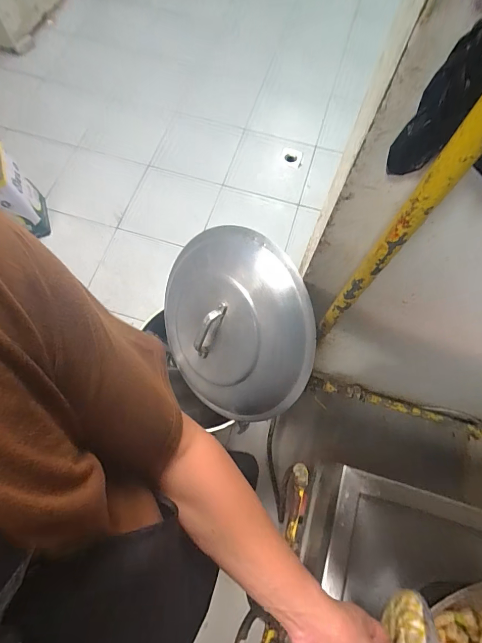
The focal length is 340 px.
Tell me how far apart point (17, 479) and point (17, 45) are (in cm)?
251.2

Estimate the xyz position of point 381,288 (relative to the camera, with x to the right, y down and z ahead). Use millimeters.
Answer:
(219, -51, 526)

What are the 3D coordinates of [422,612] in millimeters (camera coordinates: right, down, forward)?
(224, 359, 418)

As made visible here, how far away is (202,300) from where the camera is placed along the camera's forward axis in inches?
27.03

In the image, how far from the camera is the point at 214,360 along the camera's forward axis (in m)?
0.699

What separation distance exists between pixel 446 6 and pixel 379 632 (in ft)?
1.931

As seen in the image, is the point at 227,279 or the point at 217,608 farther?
the point at 217,608

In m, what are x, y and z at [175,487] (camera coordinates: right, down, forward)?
(-0.067, 0.171, 0.349)

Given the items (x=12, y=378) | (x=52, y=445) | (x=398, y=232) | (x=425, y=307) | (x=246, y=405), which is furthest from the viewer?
(x=246, y=405)

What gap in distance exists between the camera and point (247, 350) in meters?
0.658

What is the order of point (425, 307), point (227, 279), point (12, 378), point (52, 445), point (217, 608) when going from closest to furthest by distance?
point (12, 378) → point (52, 445) → point (425, 307) → point (227, 279) → point (217, 608)

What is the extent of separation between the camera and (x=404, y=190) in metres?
0.341

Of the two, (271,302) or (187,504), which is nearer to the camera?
(187,504)

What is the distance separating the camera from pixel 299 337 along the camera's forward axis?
605mm

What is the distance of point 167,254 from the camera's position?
1539 millimetres

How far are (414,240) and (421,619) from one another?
1.501 feet

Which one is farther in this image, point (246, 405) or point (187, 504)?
point (246, 405)

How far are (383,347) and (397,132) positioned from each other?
55.3cm

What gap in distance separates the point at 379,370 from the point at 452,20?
0.784m

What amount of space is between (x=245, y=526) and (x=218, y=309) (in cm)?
38.0

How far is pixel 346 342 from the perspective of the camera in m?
0.787

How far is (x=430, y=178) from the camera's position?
271mm

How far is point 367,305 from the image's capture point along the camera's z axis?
585mm
